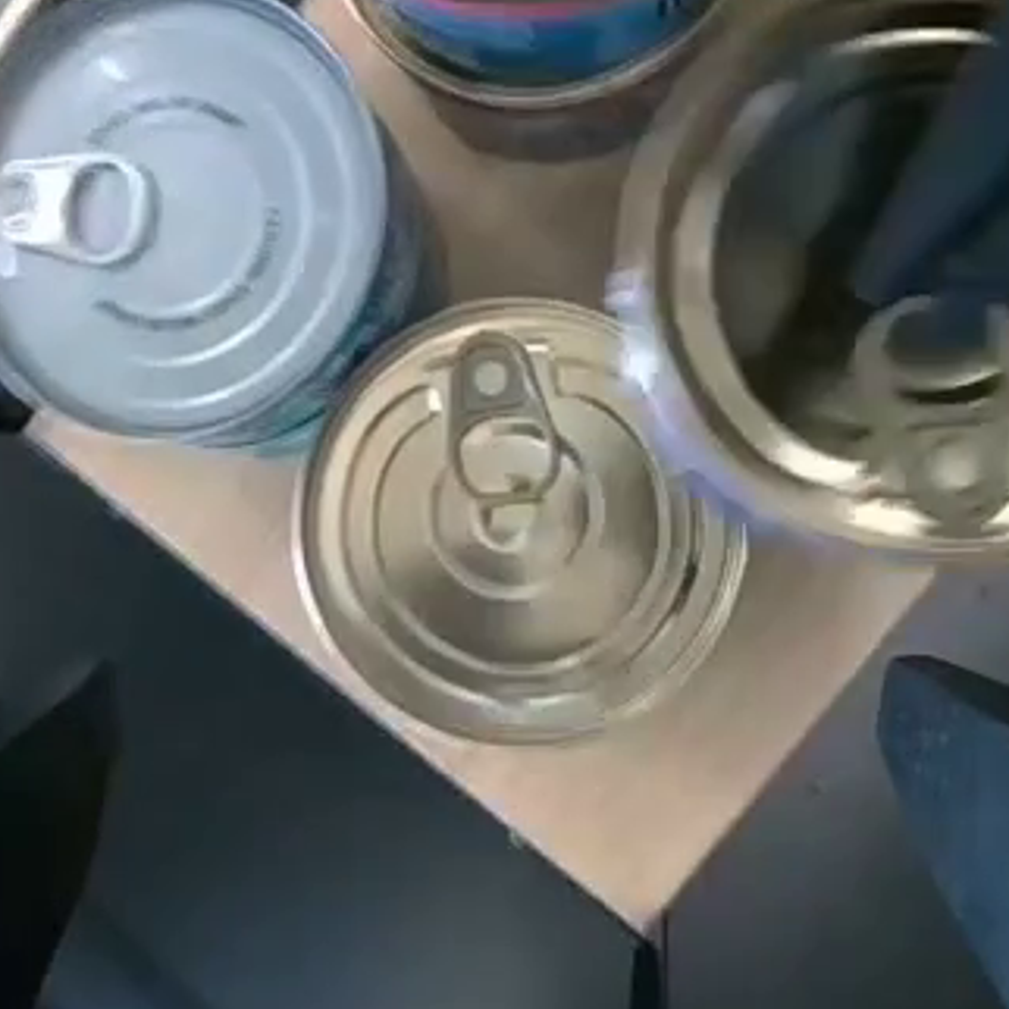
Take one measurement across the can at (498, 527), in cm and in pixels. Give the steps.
True size: about 8.1 cm
Edge pixels: (390, 346), (615, 722)
Size in the image = sqrt((615 - 390)^2 + (722 - 346)^2) = 438 px
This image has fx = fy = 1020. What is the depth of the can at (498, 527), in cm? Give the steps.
Distance = focal length * true size / size in the image = 1020 * 8.1 / 438 = 18.9 cm
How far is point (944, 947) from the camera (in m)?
0.261
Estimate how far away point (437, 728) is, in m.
0.191
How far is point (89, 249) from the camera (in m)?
0.192
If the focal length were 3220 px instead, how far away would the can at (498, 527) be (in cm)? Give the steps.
Distance = focal length * true size / size in the image = 3220 * 8.1 / 438 = 59.5 cm
